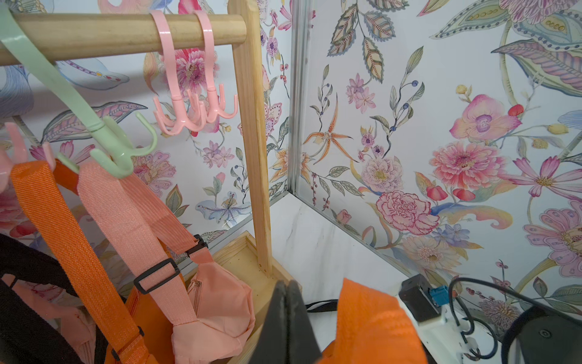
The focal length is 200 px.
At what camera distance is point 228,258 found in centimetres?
61.2

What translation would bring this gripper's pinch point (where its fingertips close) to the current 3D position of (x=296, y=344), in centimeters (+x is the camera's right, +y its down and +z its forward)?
(0.2, -0.3, -3.4)

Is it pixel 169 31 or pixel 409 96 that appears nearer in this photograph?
pixel 169 31

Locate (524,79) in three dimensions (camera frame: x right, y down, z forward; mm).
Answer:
(396, -154, 340)

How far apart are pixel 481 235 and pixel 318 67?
57.7 cm

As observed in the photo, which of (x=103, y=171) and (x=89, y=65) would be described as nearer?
(x=103, y=171)

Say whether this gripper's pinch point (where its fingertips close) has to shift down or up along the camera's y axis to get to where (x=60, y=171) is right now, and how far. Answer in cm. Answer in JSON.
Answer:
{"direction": "up", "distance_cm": 5.5}

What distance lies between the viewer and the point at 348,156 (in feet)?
2.133

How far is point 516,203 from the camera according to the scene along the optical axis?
0.409 metres

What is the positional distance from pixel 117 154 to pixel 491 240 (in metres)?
0.700

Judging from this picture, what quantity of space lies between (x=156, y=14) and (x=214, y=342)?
0.389 metres

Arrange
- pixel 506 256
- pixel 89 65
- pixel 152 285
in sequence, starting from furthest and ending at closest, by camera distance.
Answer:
pixel 506 256
pixel 89 65
pixel 152 285

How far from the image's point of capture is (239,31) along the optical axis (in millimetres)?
244

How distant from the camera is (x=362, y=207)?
691mm

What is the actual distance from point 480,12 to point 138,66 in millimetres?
612

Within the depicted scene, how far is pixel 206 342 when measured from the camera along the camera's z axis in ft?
0.987

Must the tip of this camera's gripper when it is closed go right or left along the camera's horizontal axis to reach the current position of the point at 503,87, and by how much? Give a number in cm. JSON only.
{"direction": "right", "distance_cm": 38.1}

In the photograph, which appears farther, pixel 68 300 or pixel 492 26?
pixel 492 26

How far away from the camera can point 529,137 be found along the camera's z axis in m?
0.362

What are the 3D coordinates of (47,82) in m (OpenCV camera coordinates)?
(-0.177, -0.065, 0.150)

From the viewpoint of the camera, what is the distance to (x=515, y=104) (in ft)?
1.176

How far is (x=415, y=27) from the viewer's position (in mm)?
414

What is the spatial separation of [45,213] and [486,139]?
0.651m

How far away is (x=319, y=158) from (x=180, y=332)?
0.591 m

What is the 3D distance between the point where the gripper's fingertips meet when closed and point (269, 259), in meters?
0.461

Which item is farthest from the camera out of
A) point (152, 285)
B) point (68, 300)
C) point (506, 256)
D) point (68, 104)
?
point (506, 256)

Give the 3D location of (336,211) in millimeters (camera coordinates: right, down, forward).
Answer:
(185, 121, 789)
